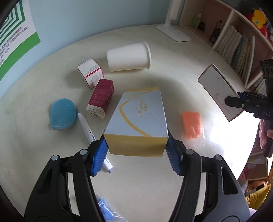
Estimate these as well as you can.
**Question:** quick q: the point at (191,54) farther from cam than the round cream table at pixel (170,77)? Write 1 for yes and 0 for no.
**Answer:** 1

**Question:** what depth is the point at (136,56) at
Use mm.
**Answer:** 192 mm.

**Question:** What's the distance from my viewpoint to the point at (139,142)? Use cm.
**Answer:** 8.8 cm.

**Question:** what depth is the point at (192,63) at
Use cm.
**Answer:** 28.3 cm.

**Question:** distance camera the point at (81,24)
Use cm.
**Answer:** 25.7 cm.

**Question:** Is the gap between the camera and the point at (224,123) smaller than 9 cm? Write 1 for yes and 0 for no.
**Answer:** 0

